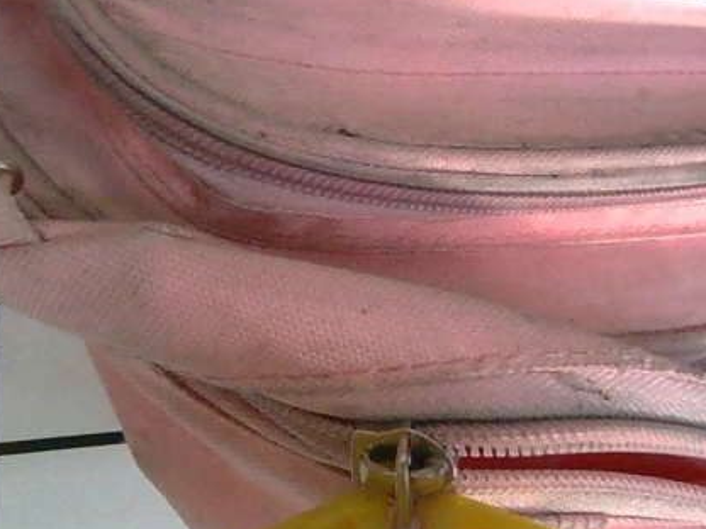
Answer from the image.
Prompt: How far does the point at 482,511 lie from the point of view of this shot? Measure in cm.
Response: 8.3 cm.

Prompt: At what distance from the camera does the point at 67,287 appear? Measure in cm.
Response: 9.9 cm.

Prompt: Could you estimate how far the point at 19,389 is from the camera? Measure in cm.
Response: 21.1 cm.

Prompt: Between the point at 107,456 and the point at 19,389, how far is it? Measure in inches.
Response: 1.4 in.

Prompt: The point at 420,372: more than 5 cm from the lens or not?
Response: Yes.

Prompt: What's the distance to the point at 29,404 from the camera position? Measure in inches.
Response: 8.3 in.

